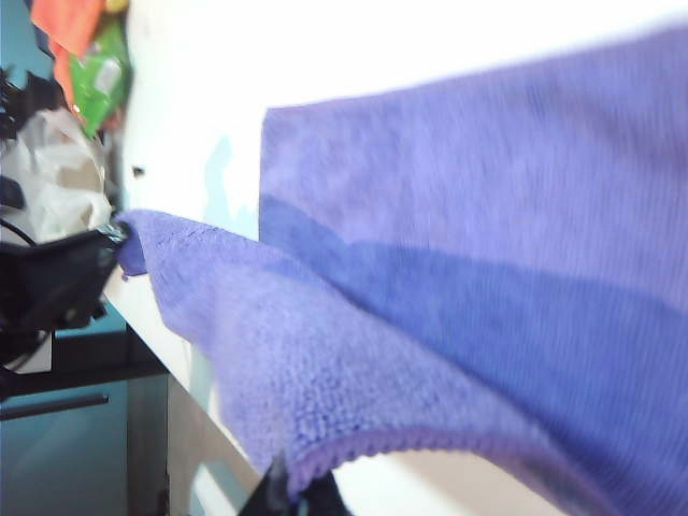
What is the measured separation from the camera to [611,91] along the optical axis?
15.5cm

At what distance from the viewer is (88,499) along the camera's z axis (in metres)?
3.248

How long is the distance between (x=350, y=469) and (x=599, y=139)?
21.4cm

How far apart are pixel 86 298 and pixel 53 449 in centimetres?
348.0

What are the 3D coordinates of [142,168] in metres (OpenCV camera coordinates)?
(-0.281, -0.119, 0.663)

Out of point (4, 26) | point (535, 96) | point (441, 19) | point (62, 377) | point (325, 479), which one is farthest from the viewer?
point (62, 377)

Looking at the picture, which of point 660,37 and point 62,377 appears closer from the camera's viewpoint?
point 660,37

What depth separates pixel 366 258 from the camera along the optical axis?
0.843ft

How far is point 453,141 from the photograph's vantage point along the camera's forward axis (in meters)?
0.203

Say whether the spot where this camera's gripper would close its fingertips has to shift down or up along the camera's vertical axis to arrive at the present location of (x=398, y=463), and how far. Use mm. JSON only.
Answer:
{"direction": "down", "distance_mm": 66}

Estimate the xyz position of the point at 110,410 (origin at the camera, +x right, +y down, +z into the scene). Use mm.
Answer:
(-1601, 1025, 3279)

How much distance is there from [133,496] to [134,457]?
1.010 feet

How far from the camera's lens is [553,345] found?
173 millimetres

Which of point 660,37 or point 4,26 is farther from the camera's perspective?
point 4,26

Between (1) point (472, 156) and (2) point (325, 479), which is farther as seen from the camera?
(1) point (472, 156)

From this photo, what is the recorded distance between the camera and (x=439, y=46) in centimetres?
21.4

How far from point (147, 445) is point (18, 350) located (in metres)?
3.400

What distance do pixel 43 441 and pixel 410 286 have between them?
11.921 feet

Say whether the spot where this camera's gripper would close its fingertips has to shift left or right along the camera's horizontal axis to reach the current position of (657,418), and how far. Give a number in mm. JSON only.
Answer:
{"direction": "right", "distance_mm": 101}

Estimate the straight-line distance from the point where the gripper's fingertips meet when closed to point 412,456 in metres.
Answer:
0.157

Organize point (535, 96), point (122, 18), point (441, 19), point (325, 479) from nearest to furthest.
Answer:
point (325, 479) < point (535, 96) < point (441, 19) < point (122, 18)

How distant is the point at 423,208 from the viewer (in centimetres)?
21.9

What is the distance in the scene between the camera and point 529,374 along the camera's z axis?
0.594 feet

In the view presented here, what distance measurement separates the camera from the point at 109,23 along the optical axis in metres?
0.709

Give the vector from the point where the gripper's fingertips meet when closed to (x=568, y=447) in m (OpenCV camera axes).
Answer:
(0.083, 0.028, 0.072)

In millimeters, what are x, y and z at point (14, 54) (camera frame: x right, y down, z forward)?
(-1676, -1011, 2434)

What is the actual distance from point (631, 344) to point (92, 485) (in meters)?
3.890
